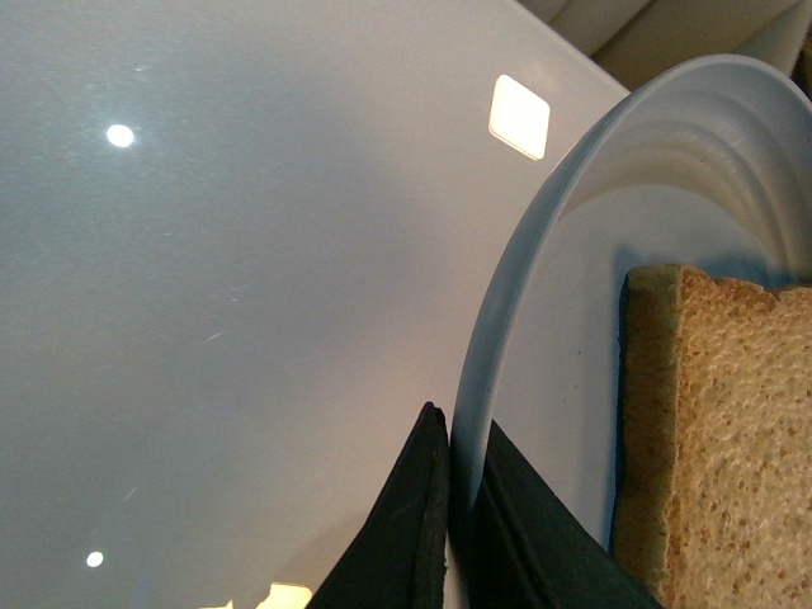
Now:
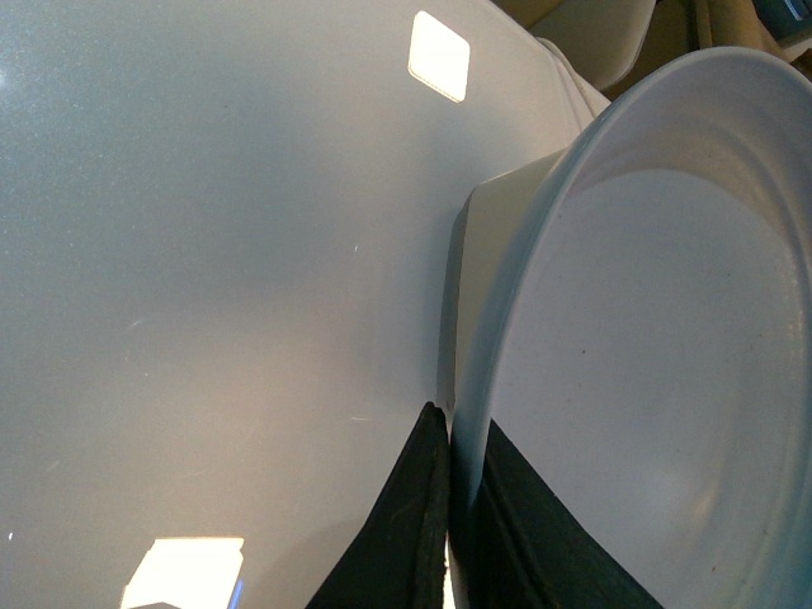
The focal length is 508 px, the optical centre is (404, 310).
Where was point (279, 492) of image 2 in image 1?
hidden
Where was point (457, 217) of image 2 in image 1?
hidden
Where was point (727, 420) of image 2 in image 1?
out of view
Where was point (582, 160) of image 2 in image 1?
moved
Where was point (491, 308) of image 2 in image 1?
moved
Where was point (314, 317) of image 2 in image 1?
hidden
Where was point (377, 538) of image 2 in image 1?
on the gripper
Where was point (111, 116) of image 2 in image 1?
[330, 213]
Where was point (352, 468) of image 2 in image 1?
hidden
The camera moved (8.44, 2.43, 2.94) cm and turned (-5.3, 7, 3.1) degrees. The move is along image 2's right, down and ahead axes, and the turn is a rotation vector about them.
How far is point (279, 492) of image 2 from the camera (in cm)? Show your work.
Same point in image 1: hidden, so can't triangulate
Estimated depth ≈ 34.3 cm
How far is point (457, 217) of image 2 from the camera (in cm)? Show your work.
Same point in image 1: hidden, so can't triangulate
Estimated depth ≈ 48.1 cm
